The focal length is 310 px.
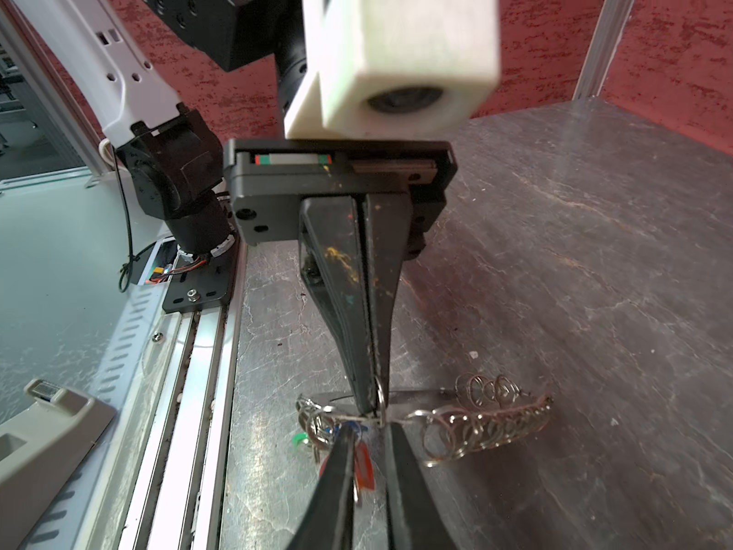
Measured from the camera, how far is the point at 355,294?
0.119 meters

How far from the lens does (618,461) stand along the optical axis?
213 mm

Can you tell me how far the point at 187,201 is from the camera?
30.6cm

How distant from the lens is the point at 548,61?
63.8cm

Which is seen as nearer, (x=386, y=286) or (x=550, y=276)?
(x=386, y=286)

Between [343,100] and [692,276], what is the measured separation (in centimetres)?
41.4

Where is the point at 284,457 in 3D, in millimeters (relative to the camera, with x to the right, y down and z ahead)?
(-61, 126, 232)

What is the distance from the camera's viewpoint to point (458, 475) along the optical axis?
215 mm

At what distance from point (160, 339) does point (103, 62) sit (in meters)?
0.232

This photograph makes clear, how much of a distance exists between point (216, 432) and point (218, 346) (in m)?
0.082

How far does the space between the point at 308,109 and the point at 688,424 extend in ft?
1.035

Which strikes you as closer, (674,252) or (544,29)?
(674,252)

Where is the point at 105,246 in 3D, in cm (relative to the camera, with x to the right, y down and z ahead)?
(-36.1, -3.7, 42.4)

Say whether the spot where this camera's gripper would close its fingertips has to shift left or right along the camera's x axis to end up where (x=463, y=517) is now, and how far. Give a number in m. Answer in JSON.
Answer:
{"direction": "right", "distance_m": 0.063}

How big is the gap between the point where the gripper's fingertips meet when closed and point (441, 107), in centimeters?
8.9

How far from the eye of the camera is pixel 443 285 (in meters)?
0.330

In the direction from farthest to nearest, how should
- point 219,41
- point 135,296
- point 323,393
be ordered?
point 135,296
point 323,393
point 219,41

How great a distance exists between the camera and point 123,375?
28.7cm

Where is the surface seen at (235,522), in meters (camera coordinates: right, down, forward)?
(-0.087, 0.153, 0.208)

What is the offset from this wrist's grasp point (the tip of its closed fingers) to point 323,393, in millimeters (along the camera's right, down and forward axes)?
(-35, 44, 167)

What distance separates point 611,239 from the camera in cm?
35.4

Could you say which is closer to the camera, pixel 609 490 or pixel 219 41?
pixel 219 41

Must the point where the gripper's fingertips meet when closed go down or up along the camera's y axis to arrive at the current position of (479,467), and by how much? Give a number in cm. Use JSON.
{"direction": "down", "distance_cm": 7.6}

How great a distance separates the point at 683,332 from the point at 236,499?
38.3 centimetres

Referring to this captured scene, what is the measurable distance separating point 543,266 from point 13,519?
468mm

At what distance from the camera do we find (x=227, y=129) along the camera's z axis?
0.596 metres

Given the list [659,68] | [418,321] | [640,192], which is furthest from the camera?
[659,68]
